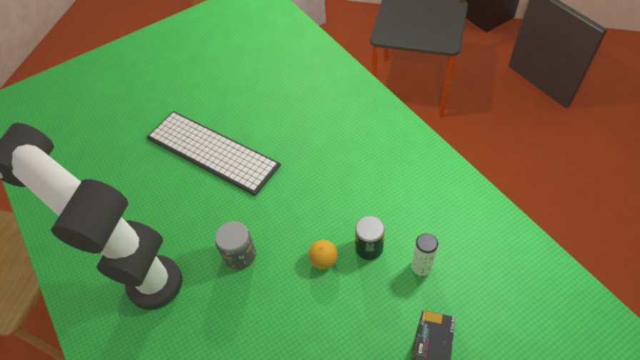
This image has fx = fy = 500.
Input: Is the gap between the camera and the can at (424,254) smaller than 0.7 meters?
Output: No.
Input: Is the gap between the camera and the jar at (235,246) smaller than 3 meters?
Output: Yes.
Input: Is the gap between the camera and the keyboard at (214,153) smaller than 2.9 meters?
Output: Yes.
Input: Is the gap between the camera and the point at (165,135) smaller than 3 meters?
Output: Yes.
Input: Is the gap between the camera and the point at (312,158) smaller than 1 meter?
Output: No.
